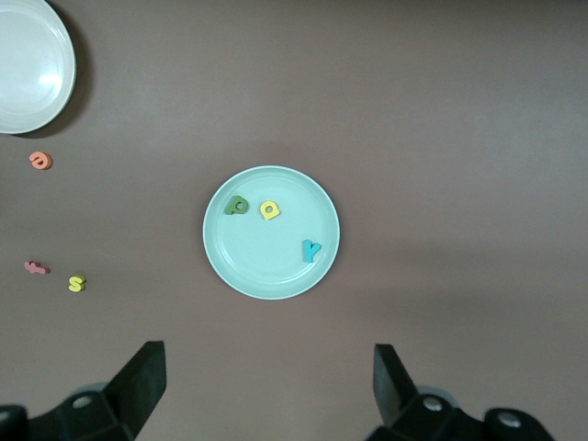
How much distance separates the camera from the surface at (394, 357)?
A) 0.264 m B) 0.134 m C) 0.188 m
B
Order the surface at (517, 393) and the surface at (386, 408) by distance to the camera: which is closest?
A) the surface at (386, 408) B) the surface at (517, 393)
A
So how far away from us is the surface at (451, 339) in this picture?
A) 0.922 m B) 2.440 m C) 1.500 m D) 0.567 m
D
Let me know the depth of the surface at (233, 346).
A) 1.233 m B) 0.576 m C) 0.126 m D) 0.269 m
B
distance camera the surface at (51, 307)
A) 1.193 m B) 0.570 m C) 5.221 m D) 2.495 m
B
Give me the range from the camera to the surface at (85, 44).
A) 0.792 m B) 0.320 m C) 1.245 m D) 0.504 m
D
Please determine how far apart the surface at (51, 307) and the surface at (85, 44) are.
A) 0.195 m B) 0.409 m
B
